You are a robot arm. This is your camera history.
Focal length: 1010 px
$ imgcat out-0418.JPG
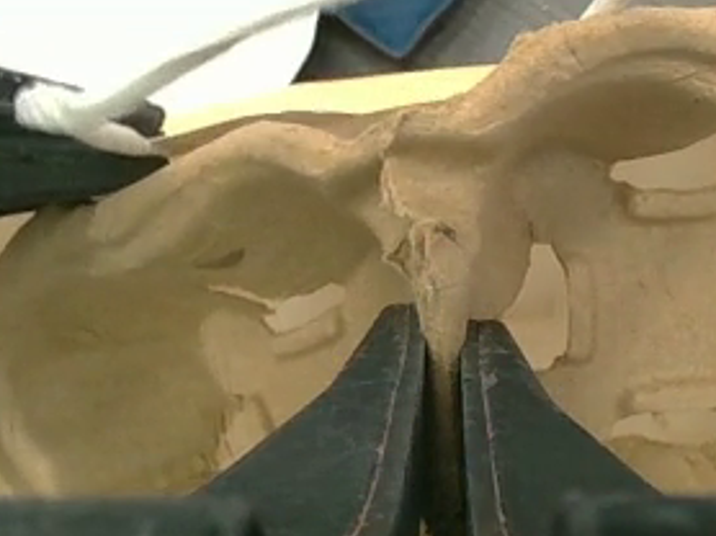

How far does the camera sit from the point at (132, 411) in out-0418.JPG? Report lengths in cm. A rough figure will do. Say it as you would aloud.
Twenty centimetres
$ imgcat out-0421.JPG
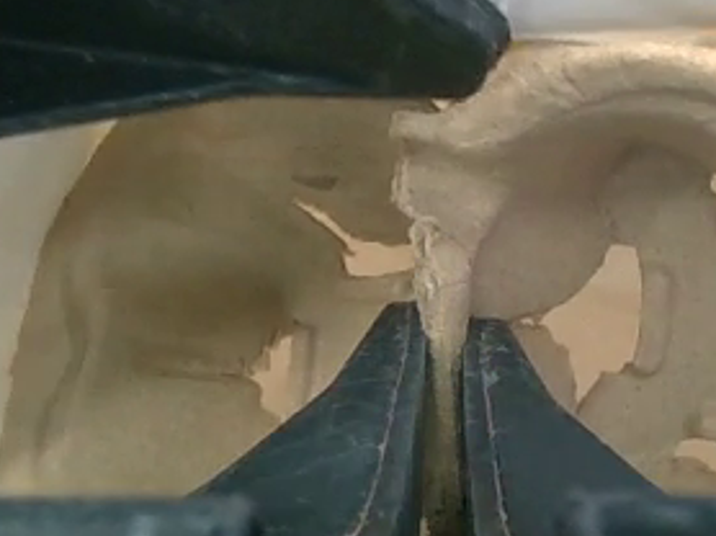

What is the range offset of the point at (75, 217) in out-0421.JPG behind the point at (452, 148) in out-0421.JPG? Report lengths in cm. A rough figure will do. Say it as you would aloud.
Five centimetres
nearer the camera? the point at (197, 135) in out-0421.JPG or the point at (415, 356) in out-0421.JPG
The point at (415, 356) in out-0421.JPG
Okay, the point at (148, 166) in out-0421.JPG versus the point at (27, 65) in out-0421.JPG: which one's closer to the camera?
The point at (27, 65) in out-0421.JPG
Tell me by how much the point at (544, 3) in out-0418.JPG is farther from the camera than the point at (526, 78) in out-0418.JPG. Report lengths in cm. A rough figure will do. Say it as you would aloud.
Forty-three centimetres
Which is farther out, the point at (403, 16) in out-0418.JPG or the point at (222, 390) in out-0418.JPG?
The point at (403, 16) in out-0418.JPG
